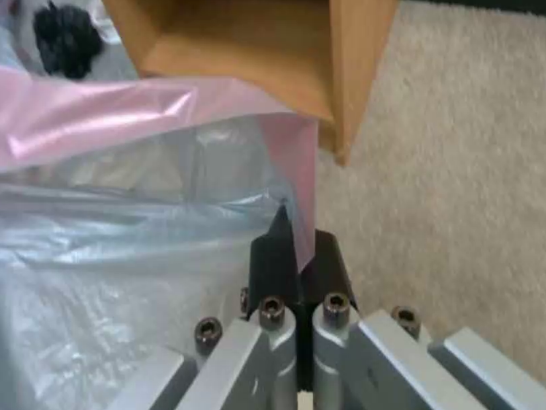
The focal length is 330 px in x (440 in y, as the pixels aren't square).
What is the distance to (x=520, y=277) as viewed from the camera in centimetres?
40.8

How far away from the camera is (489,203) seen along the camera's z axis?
45.1 centimetres

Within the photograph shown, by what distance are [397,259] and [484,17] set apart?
1.296 ft

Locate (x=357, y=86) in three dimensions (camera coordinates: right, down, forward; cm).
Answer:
(12.7, -13.4, 49.0)

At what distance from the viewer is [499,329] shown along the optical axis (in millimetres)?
389

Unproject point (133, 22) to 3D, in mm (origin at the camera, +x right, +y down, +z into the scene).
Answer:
(-247, -243, 563)

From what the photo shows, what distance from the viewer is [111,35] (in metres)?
0.77

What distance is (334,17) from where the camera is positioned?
368 millimetres

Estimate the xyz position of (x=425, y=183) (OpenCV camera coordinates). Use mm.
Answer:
(222, -23, 477)

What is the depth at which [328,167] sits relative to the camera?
0.52 m

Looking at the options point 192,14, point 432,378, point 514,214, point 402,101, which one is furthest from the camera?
point 192,14

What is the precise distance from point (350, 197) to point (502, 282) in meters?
0.20

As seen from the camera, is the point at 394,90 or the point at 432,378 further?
the point at 394,90

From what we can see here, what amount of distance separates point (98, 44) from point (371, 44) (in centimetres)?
63.4

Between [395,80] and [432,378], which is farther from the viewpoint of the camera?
[395,80]

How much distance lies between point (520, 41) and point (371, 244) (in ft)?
1.25

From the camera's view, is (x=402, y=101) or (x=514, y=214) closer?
(x=514, y=214)

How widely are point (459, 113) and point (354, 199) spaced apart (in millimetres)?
201

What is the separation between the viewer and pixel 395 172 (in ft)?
1.62

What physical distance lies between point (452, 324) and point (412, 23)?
42.1cm

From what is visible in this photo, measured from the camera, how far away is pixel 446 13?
60.0 cm

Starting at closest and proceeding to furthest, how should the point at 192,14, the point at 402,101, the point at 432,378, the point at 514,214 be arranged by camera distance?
1. the point at 432,378
2. the point at 514,214
3. the point at 402,101
4. the point at 192,14

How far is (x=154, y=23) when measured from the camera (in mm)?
606
